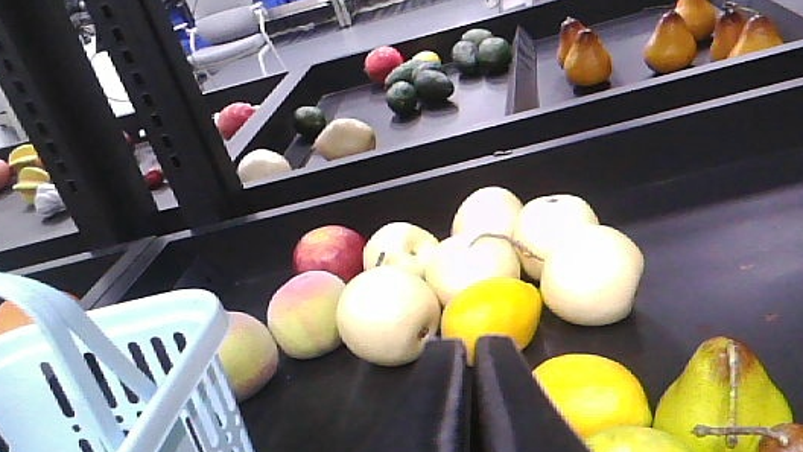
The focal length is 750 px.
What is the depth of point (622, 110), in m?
0.91
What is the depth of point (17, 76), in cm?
83.1
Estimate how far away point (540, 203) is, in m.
0.69
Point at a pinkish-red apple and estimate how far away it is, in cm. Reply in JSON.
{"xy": [303, 305], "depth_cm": 66.3}
